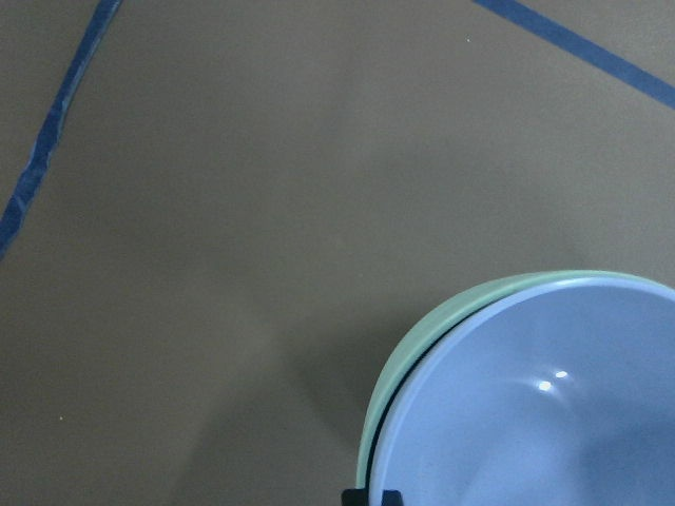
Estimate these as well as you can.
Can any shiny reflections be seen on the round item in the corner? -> Yes, there are two small bright spots of light on its inside.
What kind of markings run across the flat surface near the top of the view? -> There are blue stripes that look like tape lines.
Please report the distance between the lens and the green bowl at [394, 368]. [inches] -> 6.7 inches
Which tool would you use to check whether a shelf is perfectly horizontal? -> A spirit level
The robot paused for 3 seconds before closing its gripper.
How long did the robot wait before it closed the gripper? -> It waited for 3 seconds.
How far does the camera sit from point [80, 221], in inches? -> 8.7 inches
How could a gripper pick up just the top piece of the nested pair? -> Pinch only its rim gently and lift straight up, so the piece underneath stays behind.
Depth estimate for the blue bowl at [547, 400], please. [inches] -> 8.0 inches
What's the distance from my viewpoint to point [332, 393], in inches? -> 9.3 inches
